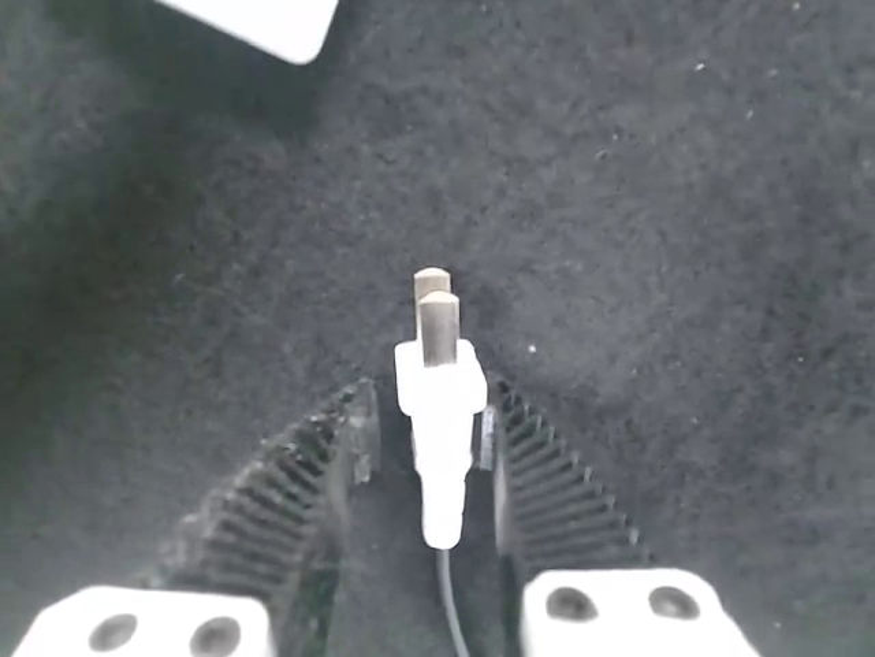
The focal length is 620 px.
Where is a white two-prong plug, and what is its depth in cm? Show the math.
Position in the image: (440, 409)
Opposite edges: (409, 417), (487, 402)
Size in pixels = sqrt((487 - 409)^2 + (417 - 402)^2) = 79 px
Physical size: about 1.4 cm
Distance from the camera = focal length * physical size / size in pixels = 620 * 1.4 / 79 = 11.0 cm
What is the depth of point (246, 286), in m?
0.118
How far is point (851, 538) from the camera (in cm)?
13.5
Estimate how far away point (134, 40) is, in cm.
10.7
